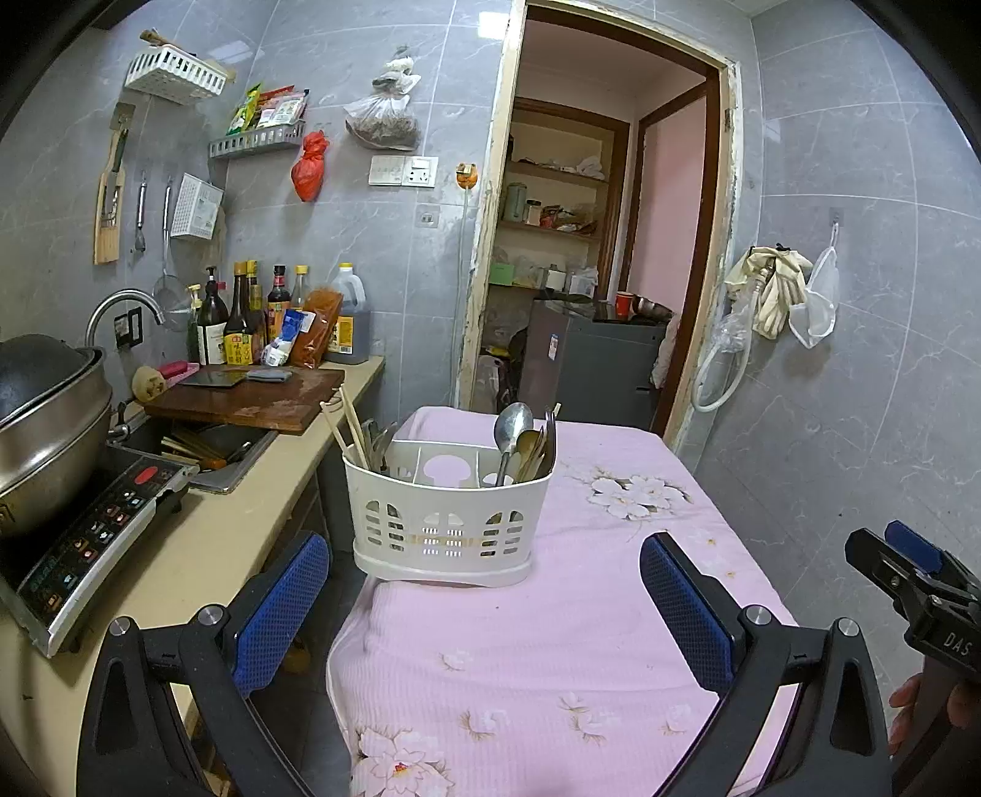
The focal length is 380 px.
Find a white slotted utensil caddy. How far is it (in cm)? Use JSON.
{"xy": [417, 530], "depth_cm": 32.2}
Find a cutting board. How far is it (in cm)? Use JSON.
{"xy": [287, 408], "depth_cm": 57.6}
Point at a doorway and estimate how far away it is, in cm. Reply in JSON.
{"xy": [611, 217], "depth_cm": 188.5}
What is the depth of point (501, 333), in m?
2.130
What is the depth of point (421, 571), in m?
0.345
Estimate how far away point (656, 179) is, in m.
1.500
